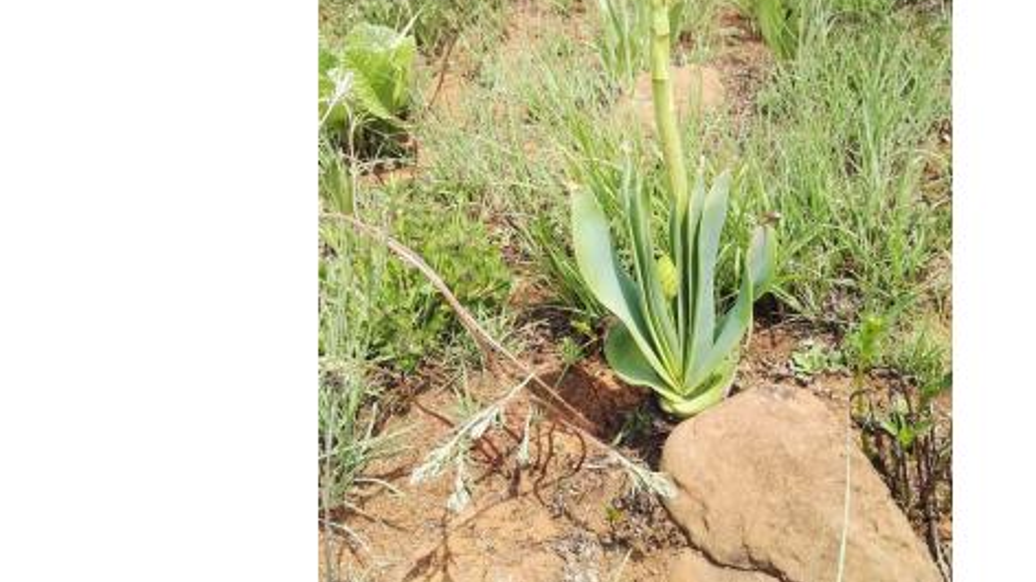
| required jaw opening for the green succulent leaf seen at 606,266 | 2.8 centimeters |
